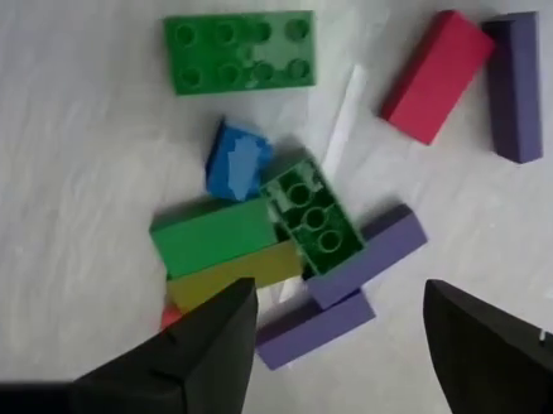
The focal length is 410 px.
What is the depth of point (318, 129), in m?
0.217
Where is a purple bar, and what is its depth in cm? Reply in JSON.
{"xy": [394, 234], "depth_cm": 23.6}
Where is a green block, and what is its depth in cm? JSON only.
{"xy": [239, 52], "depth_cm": 17.7}
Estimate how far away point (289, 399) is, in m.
0.289
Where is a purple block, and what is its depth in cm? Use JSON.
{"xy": [309, 327], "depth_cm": 24.9}
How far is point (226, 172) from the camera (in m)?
0.187
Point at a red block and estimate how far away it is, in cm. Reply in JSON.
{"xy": [455, 48], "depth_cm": 20.0}
